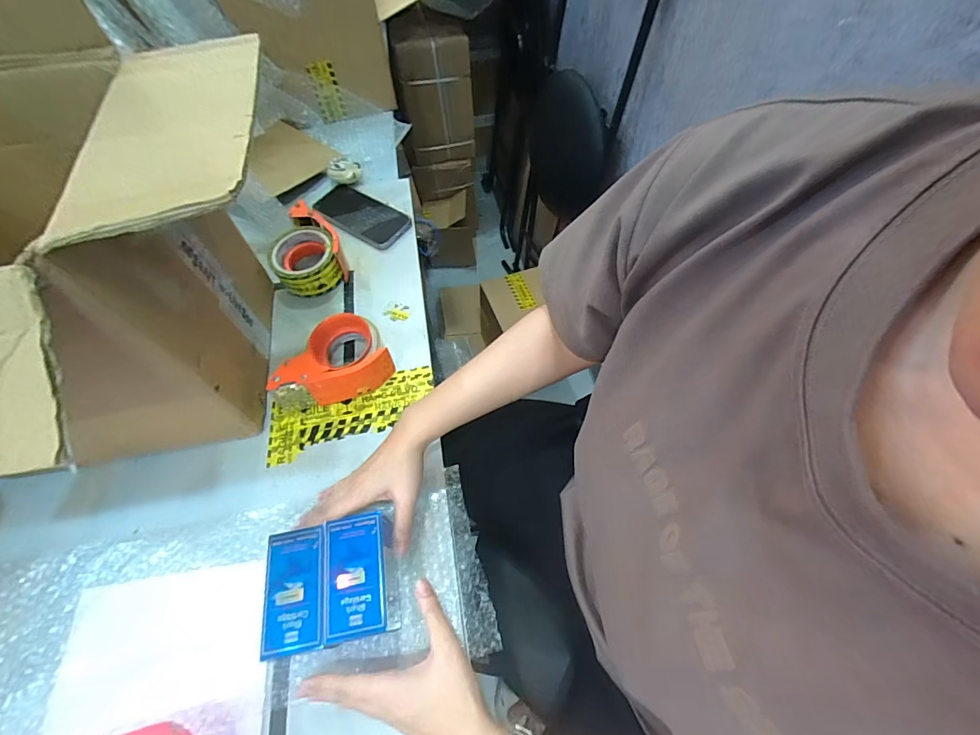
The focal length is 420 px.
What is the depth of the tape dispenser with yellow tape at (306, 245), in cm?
64.0
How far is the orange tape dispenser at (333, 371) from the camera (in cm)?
54.1
